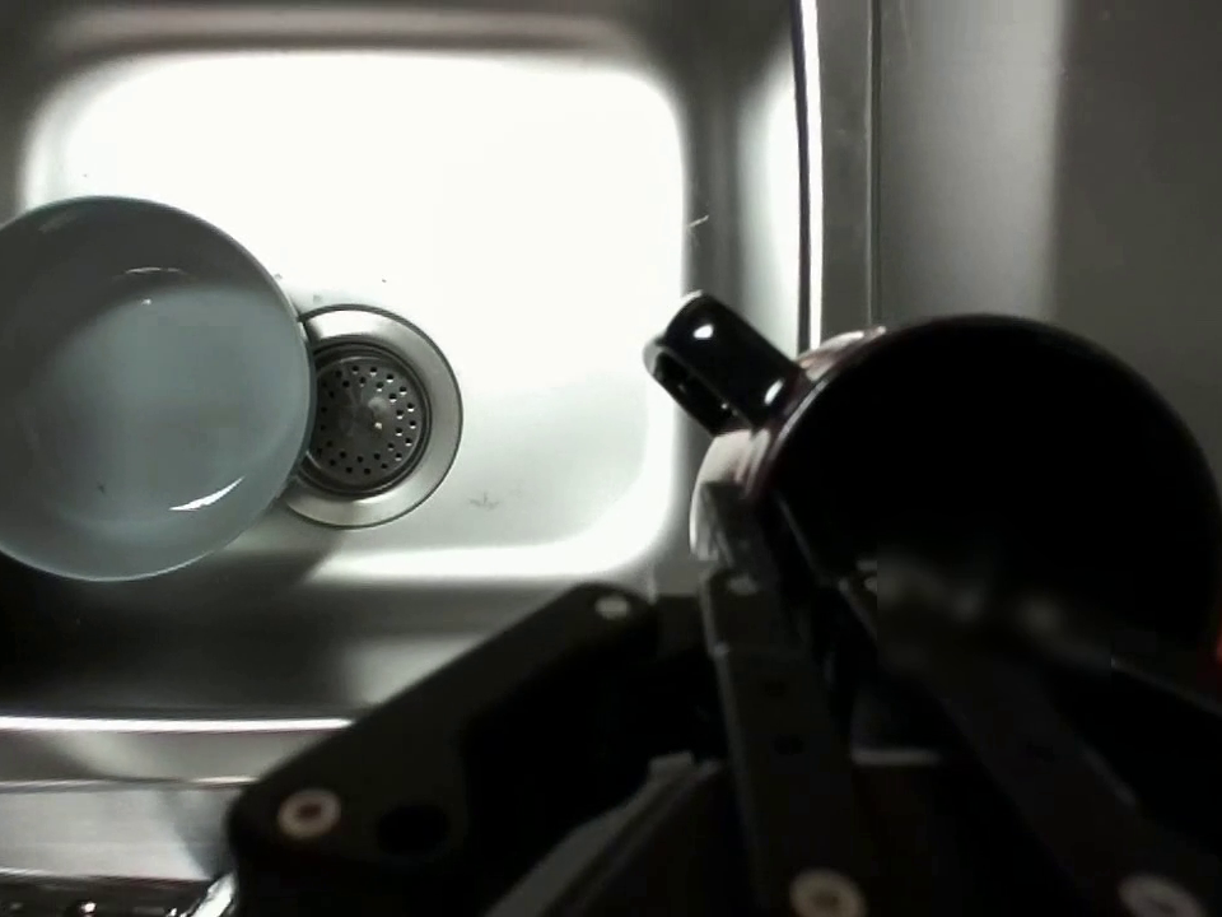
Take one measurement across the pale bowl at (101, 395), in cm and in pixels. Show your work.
Actual span ≈ 18.0 cm
Opposite edges: (15, 218), (202, 558)
Apparent span = √((202 − 15)² + (558 − 218)²) = 388 px
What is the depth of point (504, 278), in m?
0.50
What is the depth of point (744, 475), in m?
0.17
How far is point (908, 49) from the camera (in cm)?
36.5
